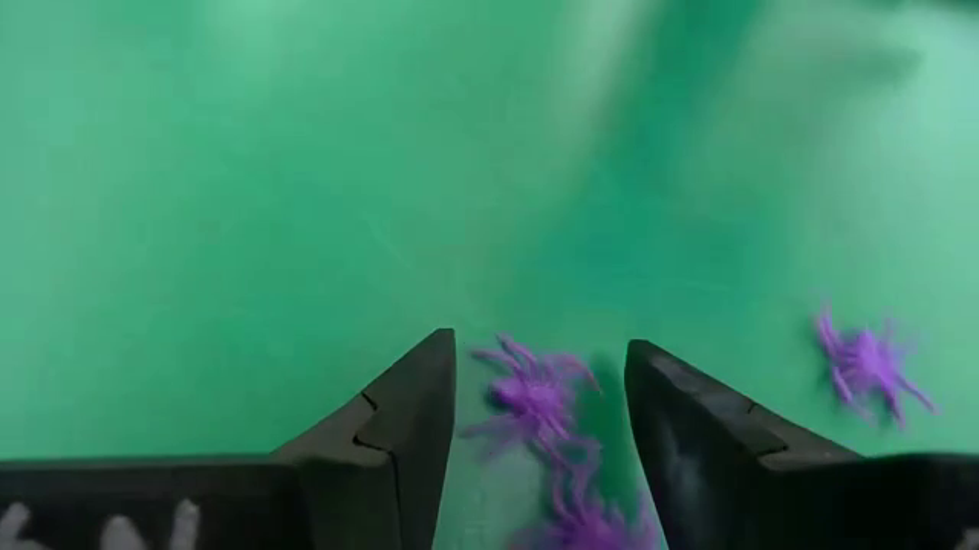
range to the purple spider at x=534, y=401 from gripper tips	1.3 centimeters
